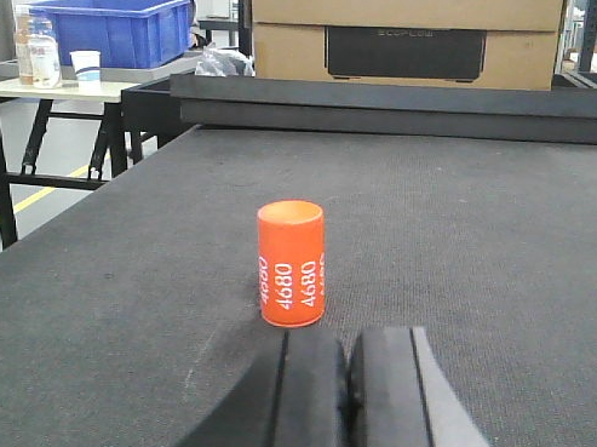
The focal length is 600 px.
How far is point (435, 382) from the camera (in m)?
0.09
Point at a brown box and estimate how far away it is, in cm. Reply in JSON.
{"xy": [407, 7], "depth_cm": 89.5}
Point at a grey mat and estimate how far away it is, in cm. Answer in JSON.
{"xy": [545, 270], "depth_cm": 51.4}
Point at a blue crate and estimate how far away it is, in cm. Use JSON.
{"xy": [112, 29], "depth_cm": 152.6}
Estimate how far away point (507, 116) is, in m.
0.91
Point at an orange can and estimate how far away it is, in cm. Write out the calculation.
Position in the image: (292, 263)
Endpoints: (258, 264), (323, 263)
Size in pixels = √((323 − 258)² + (264 − 263)²) = 65 px
Actual size ≈ 4.5 cm
Distance from the camera = focal length × actual size / size in pixels = 600 × 4.5 / 65 = 41.5 cm
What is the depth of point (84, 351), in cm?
39.3
